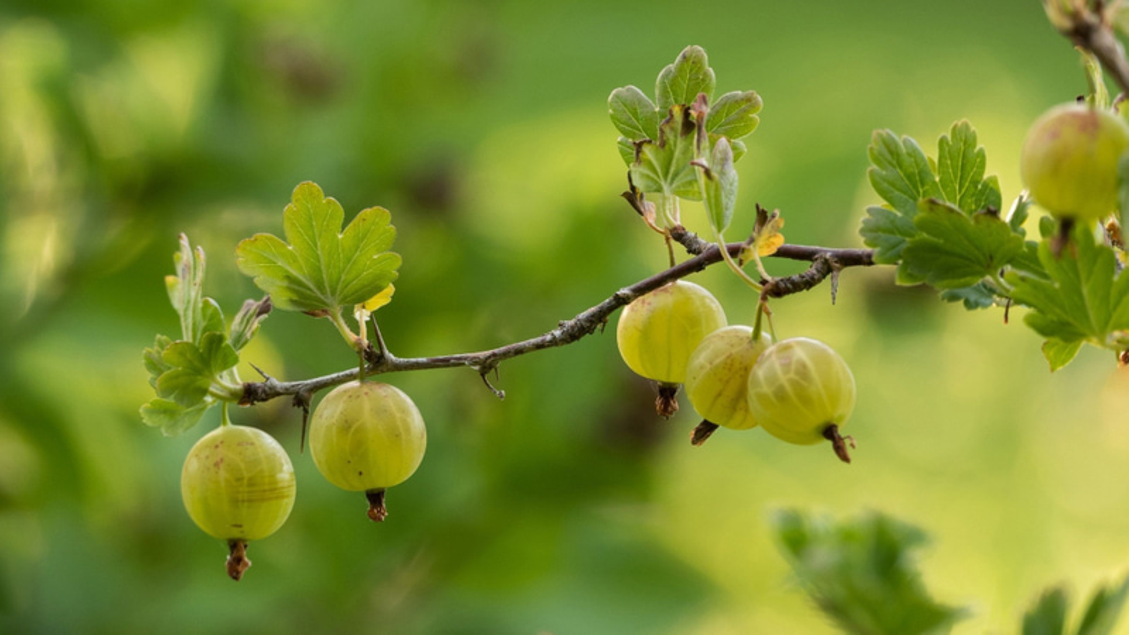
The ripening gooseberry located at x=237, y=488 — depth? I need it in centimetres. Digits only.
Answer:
24.3
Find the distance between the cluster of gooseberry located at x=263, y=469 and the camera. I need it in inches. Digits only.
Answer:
9.7
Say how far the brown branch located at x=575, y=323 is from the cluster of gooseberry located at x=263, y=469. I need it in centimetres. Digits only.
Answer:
5.5
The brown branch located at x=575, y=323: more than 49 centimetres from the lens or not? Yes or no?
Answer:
no
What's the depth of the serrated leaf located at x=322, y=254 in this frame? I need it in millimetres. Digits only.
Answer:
240
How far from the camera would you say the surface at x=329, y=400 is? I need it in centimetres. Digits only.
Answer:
24.1
